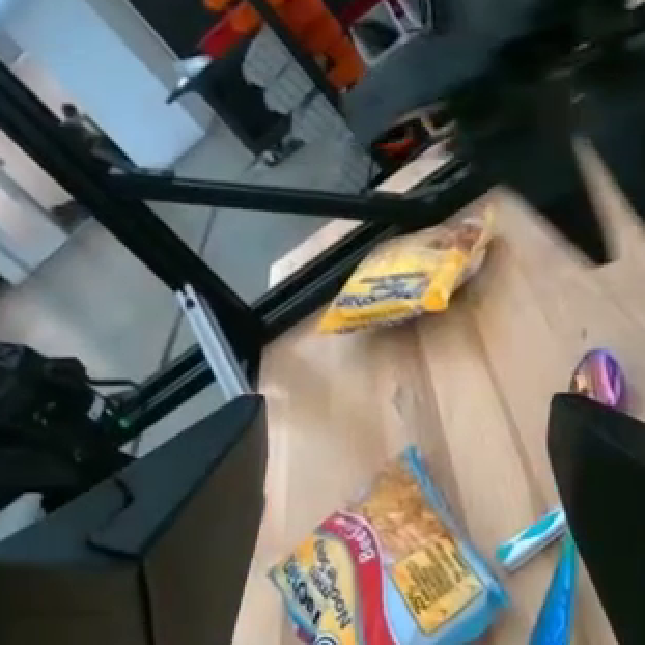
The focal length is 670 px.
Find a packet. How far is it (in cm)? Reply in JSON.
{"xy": [390, 590], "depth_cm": 33.2}
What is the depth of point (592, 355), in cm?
37.9
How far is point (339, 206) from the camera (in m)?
0.652
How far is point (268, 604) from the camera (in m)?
0.443
